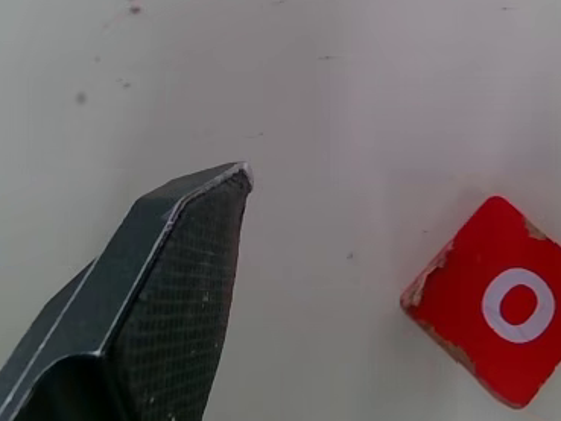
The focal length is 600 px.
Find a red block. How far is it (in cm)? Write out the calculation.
Position in the image: (503, 297)
Opposite edges: (456, 357), (557, 245)
Size in pixels = sqrt((557 - 456)**2 + (357 - 245)**2) = 151 px
Actual size ~ 3.1 cm
Distance from the camera = focal length * actual size / size in pixels = 600 * 3.1 / 151 = 12.3 cm
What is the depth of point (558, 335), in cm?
11.9
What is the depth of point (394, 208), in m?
0.130
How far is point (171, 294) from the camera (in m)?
0.070
